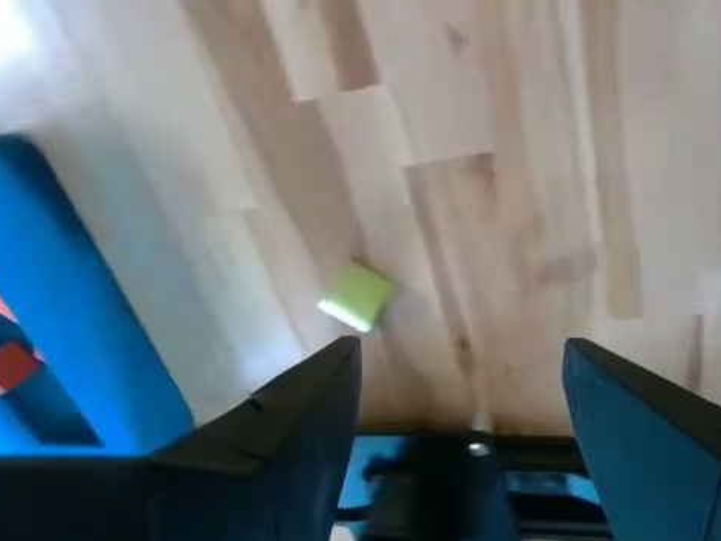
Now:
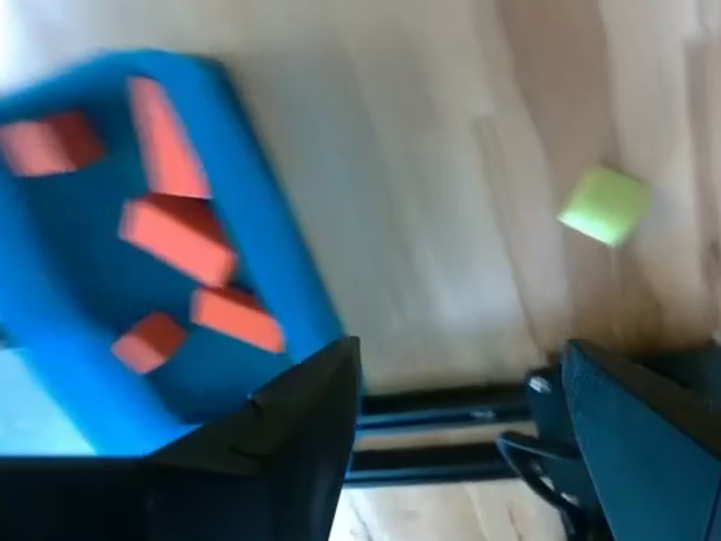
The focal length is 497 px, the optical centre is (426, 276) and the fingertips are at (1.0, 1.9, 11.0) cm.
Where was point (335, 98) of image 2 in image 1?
[130, 182]
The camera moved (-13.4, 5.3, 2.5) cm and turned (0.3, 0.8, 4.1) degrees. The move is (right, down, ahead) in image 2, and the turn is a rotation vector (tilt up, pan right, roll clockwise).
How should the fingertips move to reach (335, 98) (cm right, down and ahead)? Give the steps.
Match in image 1: (130, 182)
Lens distortion: small
Corrected for the turn = (130, 182) rotated by (-0.3, -0.8, -4.1) degrees = (115, 206)
Disparity in x = 115 - 335 = -220 px
Pixels from centre = 115 - 426 = -311 px
Depth = (focal length * move right - pixels from centre * move ahead) / disparity = (497 * (-13.4) - (-311) * 2.5) / (-220) = (-6659.8 - (-777.5)) / (-220) = -5882.3 / (-220) = 26.7 cm
Right of the camera = (x - centre x) * depth / focal length = (335 - 426) * 26.7 / 497 = -4.9 cm
Down from the camera = (y - centre y) * depth / focal length = (98 - 276) * 26.7 / 497 = -9.6 cm
From the fingertips = (right, down, depth) - fingertips = (-4.9, -9.6, 26.7) - (1.0, 1.9, 11.0) = (-5.9, -11.5, 15.7) cm
Would the fingertips close on that exact spot? no
